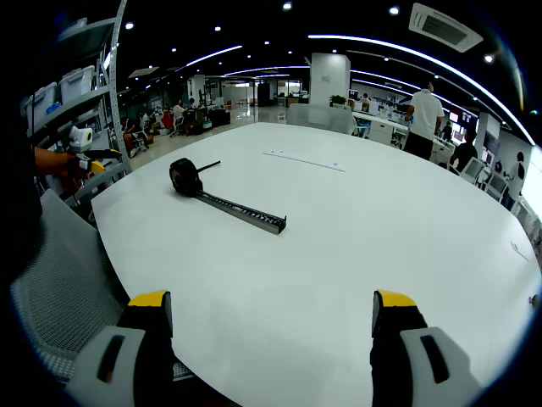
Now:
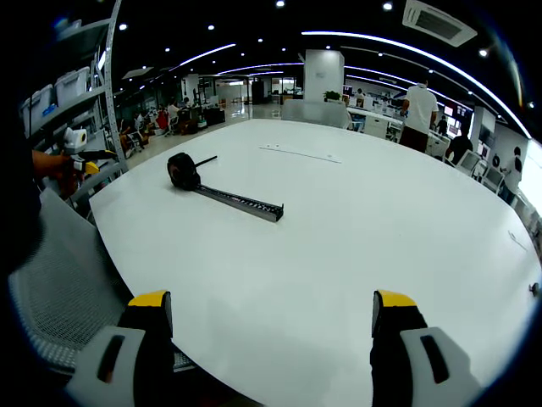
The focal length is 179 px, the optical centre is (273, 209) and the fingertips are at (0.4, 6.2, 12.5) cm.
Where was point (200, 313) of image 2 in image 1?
[200, 315]
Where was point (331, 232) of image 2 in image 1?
[333, 243]
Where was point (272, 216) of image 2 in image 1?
[275, 228]
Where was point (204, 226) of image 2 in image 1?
[205, 235]
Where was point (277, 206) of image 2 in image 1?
[280, 218]
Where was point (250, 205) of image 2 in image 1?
[252, 215]
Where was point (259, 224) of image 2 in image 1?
[261, 233]
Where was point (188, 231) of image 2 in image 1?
[189, 239]
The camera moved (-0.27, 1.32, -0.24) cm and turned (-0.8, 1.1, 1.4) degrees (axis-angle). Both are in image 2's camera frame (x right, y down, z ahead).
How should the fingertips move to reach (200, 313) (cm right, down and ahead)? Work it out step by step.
Same point in image 1: (200, 315)
Lens distortion: too large to triangulate
Depth ≈ 17.8 cm
Right of the camera ≈ -9.0 cm
Down from the camera ≈ 12.6 cm
Offset = (right, down, depth) - fingertips = (-9.0, 12.6, 17.8) - (0.4, 6.2, 12.5) = (-9.4, 6.4, 5.3) cm
Between the fingers? no
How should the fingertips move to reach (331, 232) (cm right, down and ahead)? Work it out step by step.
Same point in image 1: (333, 243)
Lens distortion: small
Without the rotation = (333, 243) rotated by (0.8, -1.1, -1.4) degrees = (330, 239)
Shift in y = 239 - 232 = 7 px, too small to triangulate
Depth ≈ 28.8 cm
Right of the camera ≈ 9.7 cm
Down from the camera ≈ 3.9 cm
Offset = (right, down, depth) - fingertips = (9.7, 3.9, 28.8) - (0.4, 6.2, 12.5) = (9.3, -2.3, 16.3) cm
Between the fingers? no
